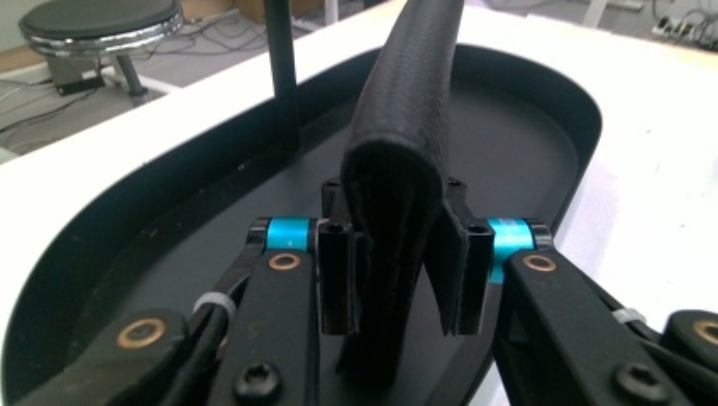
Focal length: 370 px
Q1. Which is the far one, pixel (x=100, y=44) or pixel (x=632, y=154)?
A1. pixel (x=100, y=44)

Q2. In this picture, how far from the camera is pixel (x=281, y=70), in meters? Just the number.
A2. 0.181

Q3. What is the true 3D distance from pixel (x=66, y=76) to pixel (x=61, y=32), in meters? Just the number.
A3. 1.142

